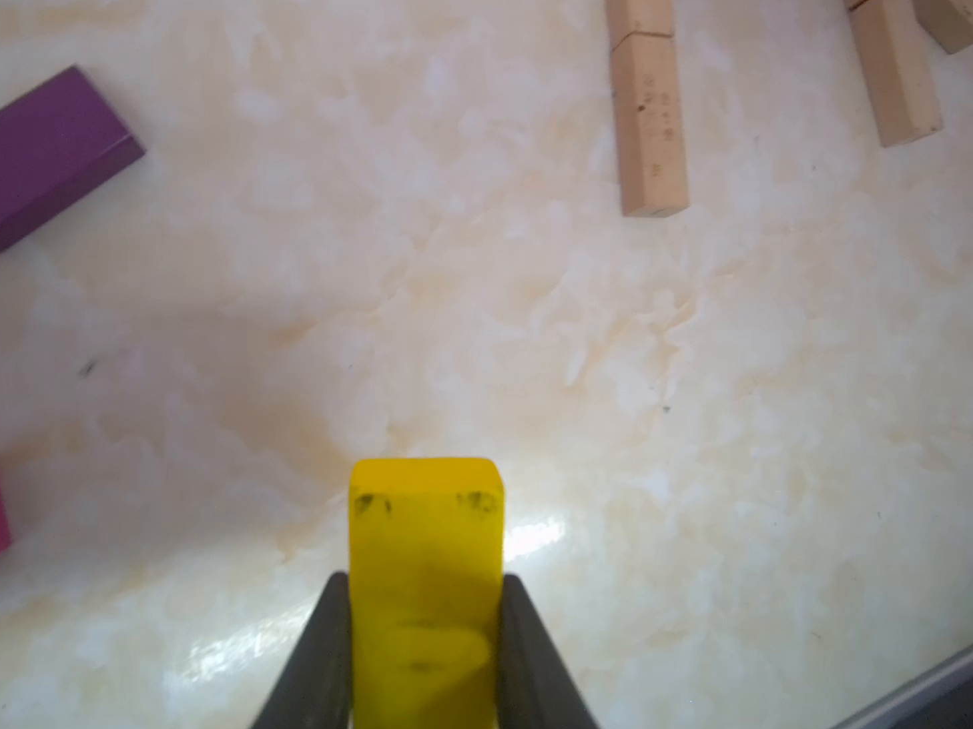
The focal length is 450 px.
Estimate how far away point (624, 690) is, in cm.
19.7
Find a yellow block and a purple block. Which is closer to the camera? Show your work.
Yellow block: pixel (428, 511), depth ≈ 8.3 cm
Purple block: pixel (54, 144), depth ≈ 14.8 cm
Comparison: 8.3 < 14.8
Closer: yellow block
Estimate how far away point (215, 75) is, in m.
0.175
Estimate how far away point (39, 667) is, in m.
0.149
